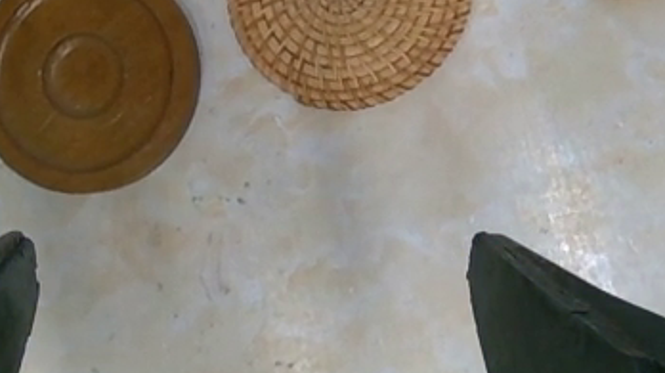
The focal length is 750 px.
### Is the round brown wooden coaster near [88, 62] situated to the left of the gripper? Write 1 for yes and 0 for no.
1

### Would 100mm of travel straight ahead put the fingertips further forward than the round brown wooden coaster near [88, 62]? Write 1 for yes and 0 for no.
0

